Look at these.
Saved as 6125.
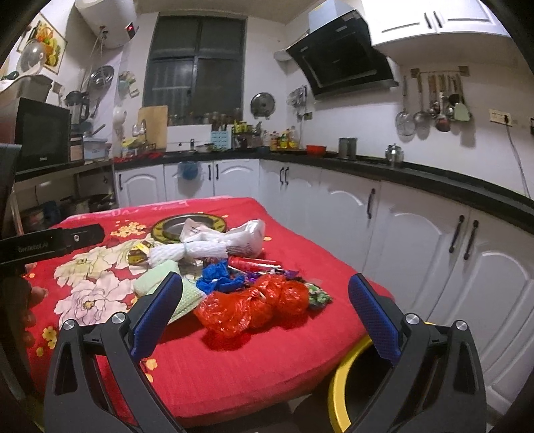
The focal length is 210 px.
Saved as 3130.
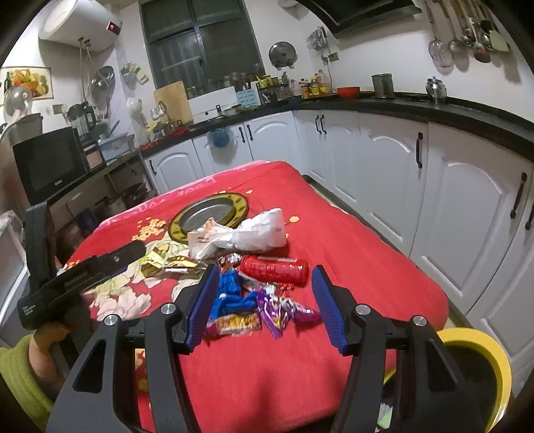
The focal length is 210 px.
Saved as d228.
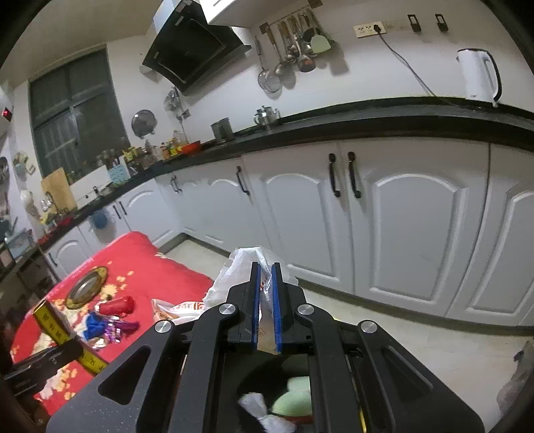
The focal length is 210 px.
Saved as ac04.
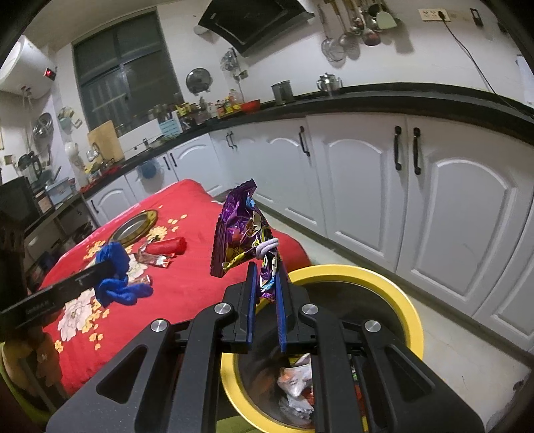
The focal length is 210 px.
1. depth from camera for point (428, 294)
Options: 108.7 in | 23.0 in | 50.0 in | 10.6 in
23.0 in
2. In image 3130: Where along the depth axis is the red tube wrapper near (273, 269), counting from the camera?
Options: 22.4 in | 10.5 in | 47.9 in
10.5 in
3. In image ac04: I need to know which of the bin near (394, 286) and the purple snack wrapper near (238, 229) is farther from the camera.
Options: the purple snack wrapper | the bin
the bin
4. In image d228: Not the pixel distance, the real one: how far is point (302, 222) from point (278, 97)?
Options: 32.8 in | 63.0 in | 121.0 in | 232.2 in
32.8 in
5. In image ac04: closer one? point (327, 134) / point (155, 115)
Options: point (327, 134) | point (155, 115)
point (327, 134)
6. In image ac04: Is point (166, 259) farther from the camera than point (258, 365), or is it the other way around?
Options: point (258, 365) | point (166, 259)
point (166, 259)
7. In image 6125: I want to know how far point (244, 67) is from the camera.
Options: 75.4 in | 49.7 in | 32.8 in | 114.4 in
75.4 in
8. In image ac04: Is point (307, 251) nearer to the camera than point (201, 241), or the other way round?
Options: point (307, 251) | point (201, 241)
point (201, 241)
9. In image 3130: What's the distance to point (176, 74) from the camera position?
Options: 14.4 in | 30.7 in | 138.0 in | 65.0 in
65.0 in
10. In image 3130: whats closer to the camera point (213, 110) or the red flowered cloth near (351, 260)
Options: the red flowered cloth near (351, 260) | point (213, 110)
the red flowered cloth near (351, 260)
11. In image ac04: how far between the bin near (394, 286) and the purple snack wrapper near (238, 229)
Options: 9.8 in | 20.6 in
9.8 in
